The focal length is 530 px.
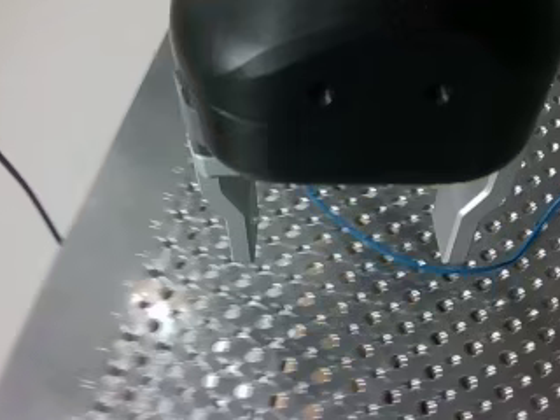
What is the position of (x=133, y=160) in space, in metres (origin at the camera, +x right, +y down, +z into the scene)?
(-0.096, -0.033, 0.357)

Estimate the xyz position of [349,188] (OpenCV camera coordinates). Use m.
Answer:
(0.045, -0.014, 0.344)

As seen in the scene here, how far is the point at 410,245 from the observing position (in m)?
0.328

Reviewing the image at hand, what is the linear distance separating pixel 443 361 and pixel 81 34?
1.106ft

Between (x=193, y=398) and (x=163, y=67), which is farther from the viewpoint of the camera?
(x=163, y=67)

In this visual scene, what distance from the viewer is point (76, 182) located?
0.353m

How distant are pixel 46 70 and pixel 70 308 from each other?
0.176 metres

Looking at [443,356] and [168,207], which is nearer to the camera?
[443,356]

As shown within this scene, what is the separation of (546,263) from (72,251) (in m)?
0.291

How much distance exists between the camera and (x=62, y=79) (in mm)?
386

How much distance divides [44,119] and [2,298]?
123 millimetres

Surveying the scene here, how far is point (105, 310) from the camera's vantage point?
12.50 inches

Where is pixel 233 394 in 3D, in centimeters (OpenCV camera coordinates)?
(-2.6, 10.2, 29.4)

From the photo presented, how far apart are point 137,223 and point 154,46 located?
138 millimetres

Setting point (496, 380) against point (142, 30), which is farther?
point (142, 30)

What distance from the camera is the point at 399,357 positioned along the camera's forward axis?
0.299 meters

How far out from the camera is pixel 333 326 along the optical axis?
12.17 inches

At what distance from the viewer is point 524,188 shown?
1.117ft

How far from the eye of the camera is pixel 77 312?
318mm

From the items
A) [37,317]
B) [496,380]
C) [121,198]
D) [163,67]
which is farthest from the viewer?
[163,67]

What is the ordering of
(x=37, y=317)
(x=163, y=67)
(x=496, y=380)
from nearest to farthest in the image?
(x=496, y=380) < (x=37, y=317) < (x=163, y=67)

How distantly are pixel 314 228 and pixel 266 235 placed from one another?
1.18 inches

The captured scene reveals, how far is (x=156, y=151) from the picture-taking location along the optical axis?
35.9 centimetres
